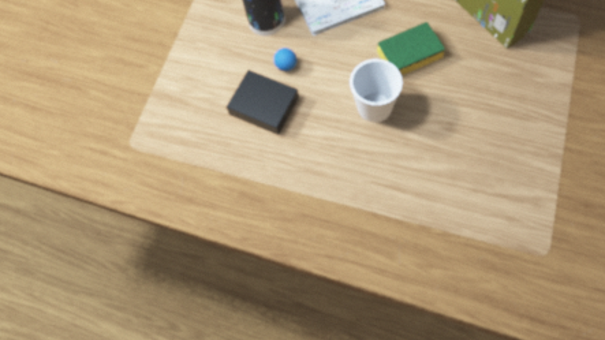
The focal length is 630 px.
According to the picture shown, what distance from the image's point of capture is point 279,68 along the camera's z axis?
104.9cm

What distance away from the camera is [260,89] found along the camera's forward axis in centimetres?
102.4

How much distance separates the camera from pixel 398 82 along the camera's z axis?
95.8 cm

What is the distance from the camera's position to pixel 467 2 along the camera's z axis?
3.474ft

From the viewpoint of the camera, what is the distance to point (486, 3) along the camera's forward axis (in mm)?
1012

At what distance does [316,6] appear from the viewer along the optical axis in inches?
43.07
